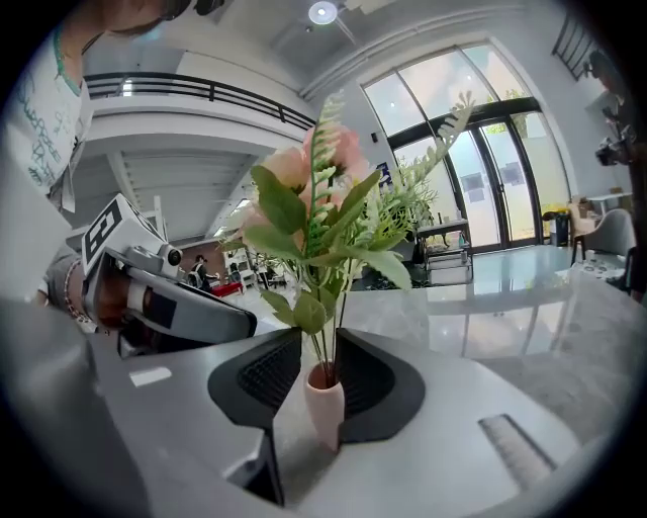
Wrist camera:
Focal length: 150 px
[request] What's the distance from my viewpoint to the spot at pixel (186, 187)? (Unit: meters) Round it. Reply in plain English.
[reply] It's about 2.2m away.
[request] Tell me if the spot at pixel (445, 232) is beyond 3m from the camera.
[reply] No.
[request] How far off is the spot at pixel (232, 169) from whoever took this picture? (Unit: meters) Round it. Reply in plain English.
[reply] Estimated at 2.3m.
